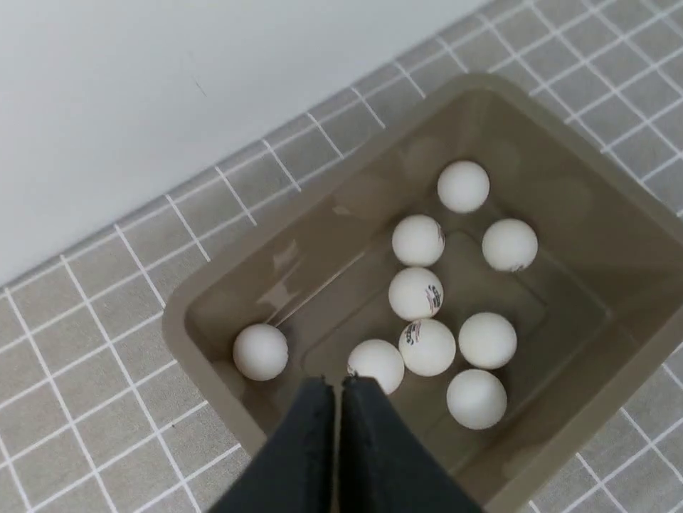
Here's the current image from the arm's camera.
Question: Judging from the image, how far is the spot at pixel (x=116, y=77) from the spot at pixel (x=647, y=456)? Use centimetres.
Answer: 43.8 centimetres

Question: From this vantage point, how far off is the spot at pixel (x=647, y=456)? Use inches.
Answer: About 17.9 inches from the camera.

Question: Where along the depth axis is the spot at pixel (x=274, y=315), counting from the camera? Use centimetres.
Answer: Looks like 48.4 centimetres.

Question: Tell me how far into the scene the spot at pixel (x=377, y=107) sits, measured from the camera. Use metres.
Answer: Its depth is about 0.570 metres.

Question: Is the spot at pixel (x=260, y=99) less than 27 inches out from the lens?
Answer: Yes

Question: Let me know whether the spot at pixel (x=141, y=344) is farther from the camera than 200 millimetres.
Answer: Yes

